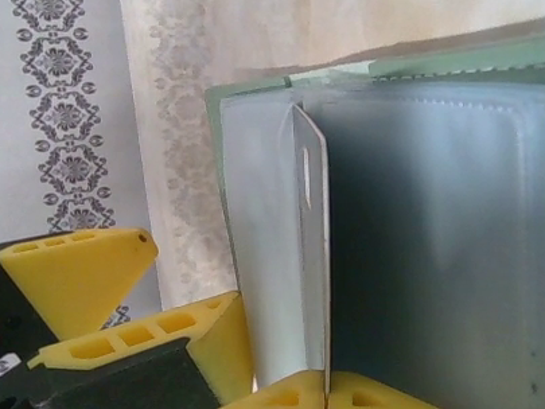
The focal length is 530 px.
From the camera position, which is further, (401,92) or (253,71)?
(253,71)

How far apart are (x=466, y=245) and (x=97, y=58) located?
0.605 meters

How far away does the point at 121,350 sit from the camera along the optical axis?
0.463 feet

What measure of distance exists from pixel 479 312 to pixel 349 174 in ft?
0.130

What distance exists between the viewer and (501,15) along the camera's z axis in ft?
0.215

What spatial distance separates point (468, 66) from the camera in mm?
69

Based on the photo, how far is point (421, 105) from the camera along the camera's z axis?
76 mm

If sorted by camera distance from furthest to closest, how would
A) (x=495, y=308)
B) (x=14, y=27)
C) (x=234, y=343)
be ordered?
(x=14, y=27) → (x=234, y=343) → (x=495, y=308)

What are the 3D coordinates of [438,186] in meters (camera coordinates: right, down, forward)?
(0.024, -0.003, 0.075)

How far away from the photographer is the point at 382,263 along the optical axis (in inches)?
3.71

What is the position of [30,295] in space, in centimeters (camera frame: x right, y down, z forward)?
(-10.2, 3.8, 23.4)

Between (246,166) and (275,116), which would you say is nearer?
(275,116)

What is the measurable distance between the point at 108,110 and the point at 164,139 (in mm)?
264

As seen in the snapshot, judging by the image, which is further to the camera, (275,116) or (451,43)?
(275,116)

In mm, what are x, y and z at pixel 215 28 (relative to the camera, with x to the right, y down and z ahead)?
(-21, -67, 205)

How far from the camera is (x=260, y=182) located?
0.150 meters

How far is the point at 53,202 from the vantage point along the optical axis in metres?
0.610

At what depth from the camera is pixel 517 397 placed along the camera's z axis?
6.5 cm

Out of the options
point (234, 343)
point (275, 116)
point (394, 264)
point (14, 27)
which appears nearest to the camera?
point (394, 264)

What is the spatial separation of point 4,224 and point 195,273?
0.353 meters

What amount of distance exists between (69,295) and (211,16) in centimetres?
13.5

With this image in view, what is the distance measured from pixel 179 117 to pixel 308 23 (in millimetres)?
202

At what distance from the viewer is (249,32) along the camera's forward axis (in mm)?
167
